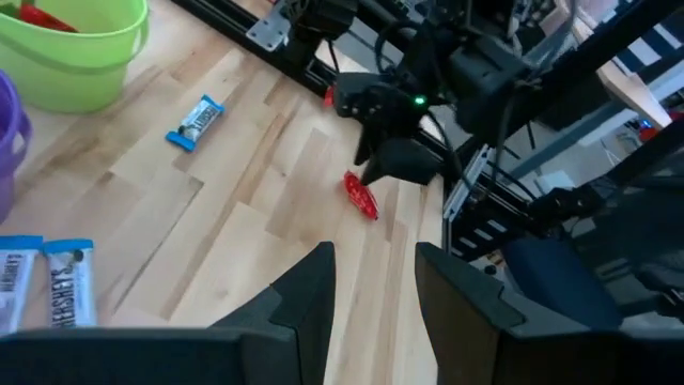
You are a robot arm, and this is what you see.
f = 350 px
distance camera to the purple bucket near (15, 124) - 0.23 m
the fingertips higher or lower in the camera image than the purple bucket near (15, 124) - Lower
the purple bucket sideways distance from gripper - Left: 0.23 m
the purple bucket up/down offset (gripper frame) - Up: 0.02 m
